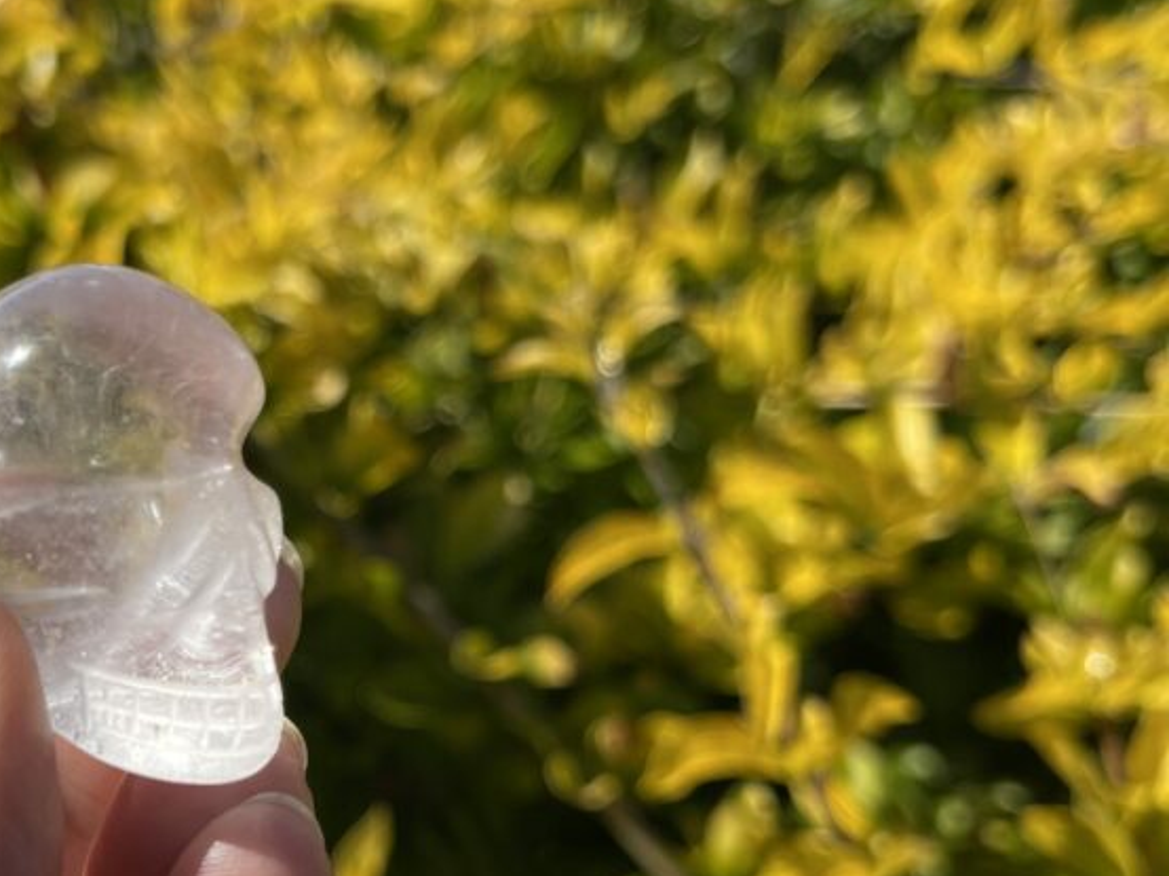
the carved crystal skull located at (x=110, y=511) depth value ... 15.3 cm
